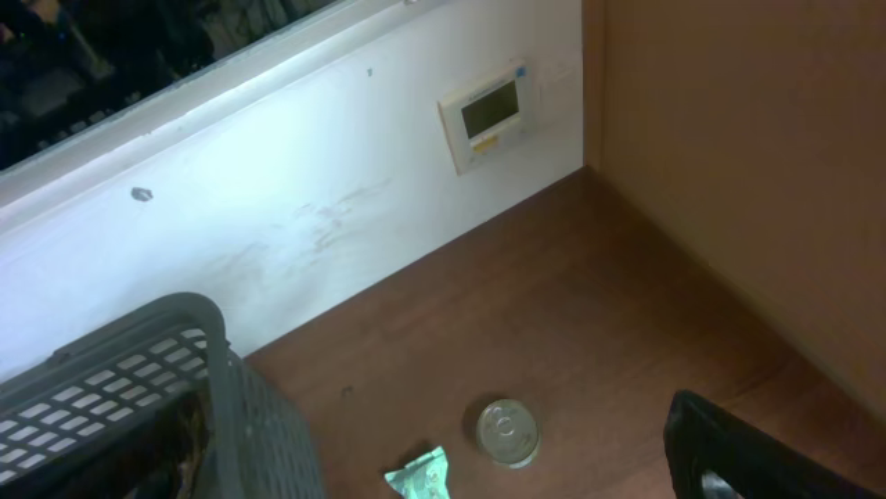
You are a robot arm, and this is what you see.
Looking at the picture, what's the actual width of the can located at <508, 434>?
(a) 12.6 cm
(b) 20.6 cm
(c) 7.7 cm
(c)
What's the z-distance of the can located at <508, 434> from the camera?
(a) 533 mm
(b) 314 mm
(a)
